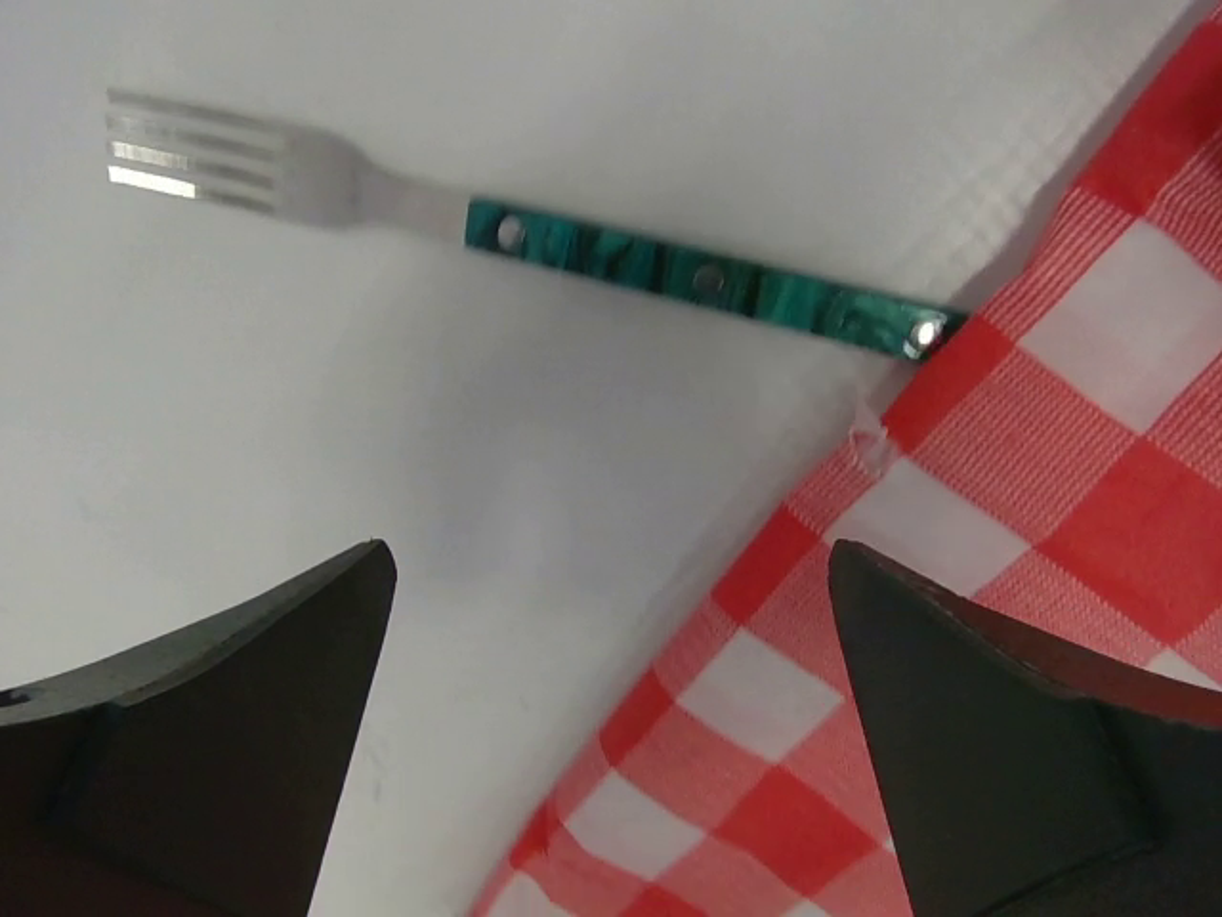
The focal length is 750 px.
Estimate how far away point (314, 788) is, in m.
0.114
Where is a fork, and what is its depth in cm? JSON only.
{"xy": [298, 172], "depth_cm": 18.5}
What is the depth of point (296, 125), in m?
0.181
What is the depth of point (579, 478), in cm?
18.8
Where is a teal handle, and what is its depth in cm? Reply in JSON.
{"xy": [898, 325], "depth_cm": 14.7}
